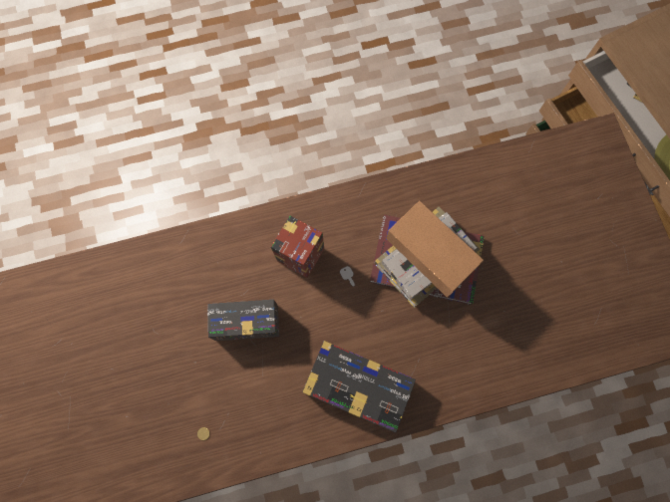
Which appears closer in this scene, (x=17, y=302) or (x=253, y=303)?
(x=253, y=303)

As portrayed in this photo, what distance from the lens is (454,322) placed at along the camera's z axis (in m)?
1.130

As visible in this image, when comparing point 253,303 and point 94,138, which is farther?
point 94,138

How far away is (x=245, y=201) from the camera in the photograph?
1.971 metres

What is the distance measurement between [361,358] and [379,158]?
1.083 meters

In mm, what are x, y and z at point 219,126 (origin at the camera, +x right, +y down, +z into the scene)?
(-413, -446, 2043)

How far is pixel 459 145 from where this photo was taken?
6.606 feet

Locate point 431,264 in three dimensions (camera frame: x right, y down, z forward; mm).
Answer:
(175, 24, 1028)

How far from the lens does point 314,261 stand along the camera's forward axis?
113.4cm

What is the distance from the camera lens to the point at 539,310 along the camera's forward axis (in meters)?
1.133

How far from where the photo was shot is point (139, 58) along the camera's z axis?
2.118 m

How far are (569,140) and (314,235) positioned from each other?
0.609m

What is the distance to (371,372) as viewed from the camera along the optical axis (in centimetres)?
105.8

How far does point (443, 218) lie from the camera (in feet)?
3.644

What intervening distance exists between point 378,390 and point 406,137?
3.909 feet

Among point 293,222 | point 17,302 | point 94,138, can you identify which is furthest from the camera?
point 94,138

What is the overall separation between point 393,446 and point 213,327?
93.3 centimetres

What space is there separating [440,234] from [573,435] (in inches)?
42.97

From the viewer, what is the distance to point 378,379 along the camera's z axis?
1054 mm

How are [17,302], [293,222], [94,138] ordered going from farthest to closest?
[94,138]
[17,302]
[293,222]

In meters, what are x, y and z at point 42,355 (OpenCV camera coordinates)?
(-0.577, 0.205, 1.124)

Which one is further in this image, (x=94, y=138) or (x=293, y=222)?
(x=94, y=138)

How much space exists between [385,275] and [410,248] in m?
0.120
